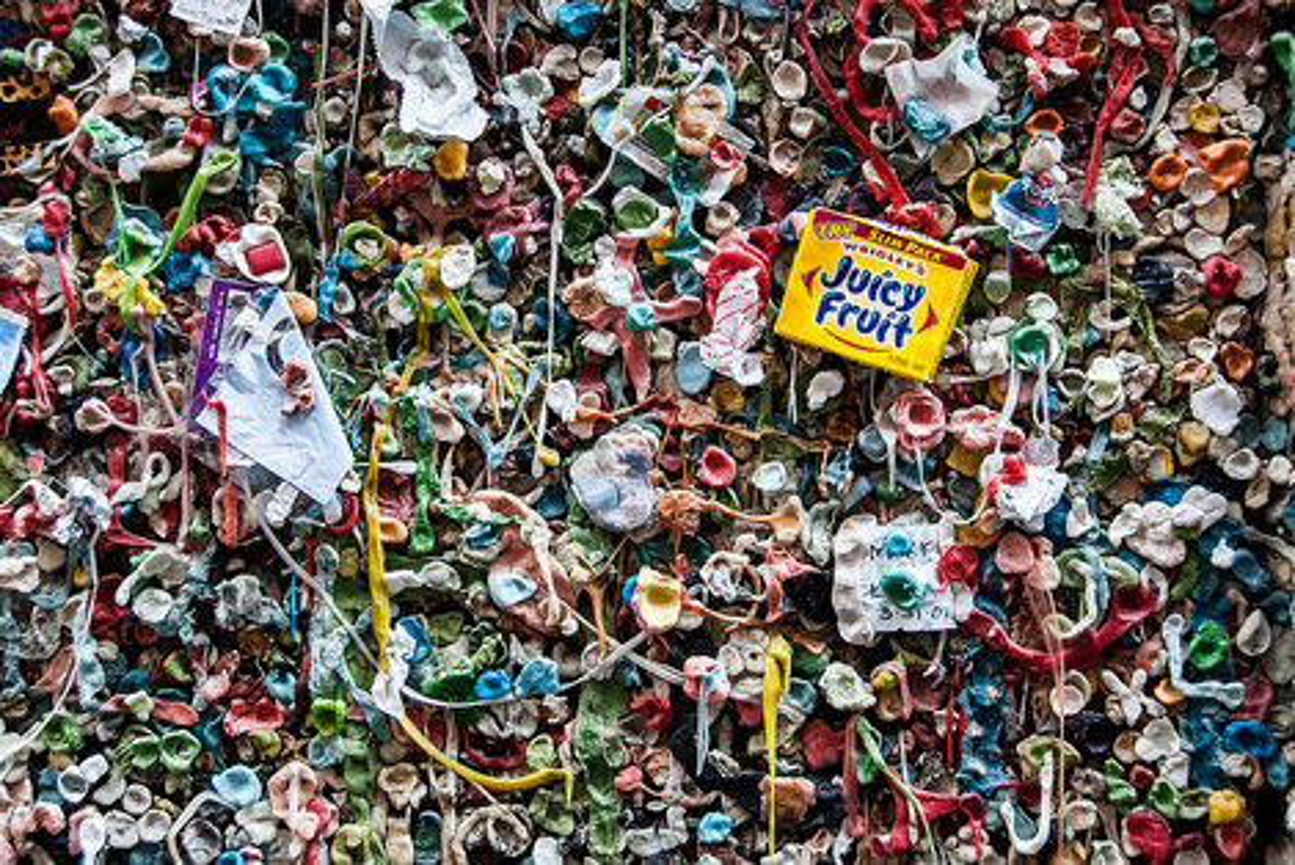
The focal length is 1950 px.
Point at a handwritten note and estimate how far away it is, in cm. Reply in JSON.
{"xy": [896, 566], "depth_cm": 90.6}
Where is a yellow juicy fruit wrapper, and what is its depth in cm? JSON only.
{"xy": [874, 293], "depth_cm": 90.1}
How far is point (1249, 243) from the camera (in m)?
0.909
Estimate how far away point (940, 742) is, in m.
0.913
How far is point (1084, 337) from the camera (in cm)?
90.9
